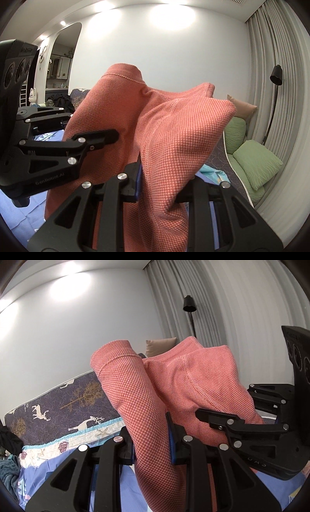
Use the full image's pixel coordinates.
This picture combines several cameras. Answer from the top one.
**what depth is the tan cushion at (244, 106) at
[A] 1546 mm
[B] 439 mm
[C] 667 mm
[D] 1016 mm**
D

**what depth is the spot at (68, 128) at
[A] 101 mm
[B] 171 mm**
A

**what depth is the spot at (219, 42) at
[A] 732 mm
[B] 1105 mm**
B

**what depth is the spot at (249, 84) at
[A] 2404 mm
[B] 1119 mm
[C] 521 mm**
B

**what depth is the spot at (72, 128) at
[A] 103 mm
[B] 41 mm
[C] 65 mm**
A

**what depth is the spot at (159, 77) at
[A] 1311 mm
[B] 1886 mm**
A

